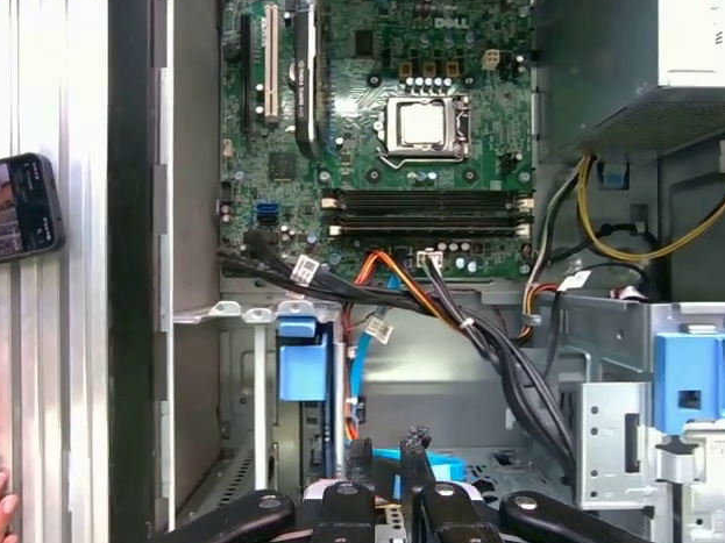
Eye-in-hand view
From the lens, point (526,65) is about 36.4 centimeters away.
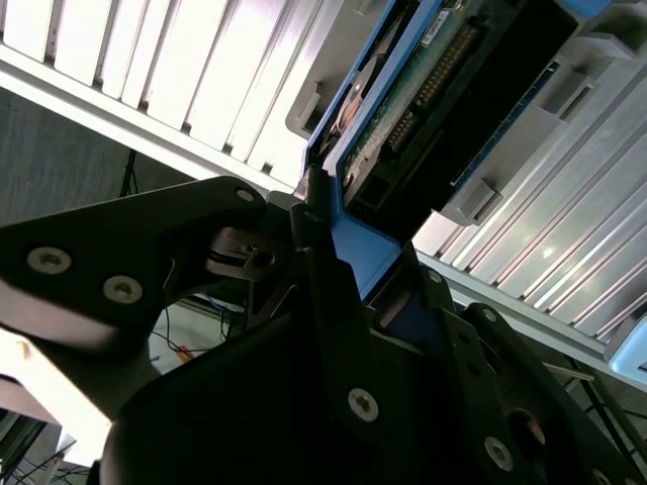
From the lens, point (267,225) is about 11.2 centimeters away.
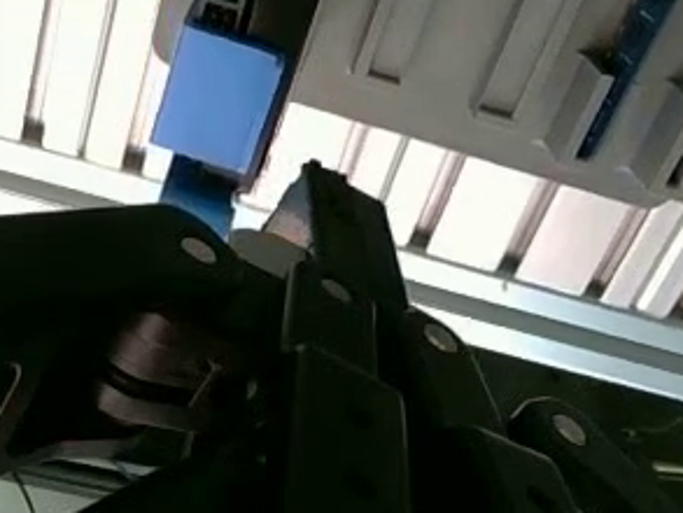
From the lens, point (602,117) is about 32.6 centimeters away.
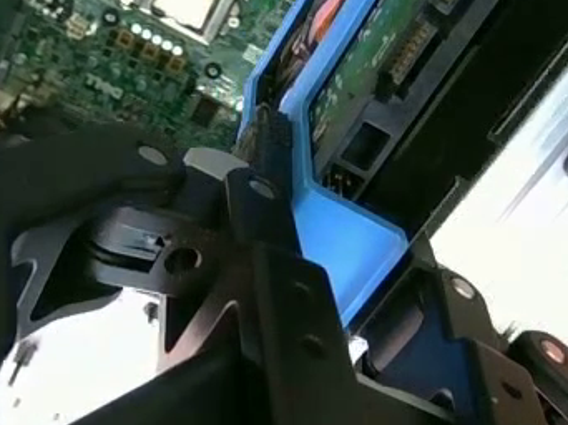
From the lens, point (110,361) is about 60.1 centimeters away.
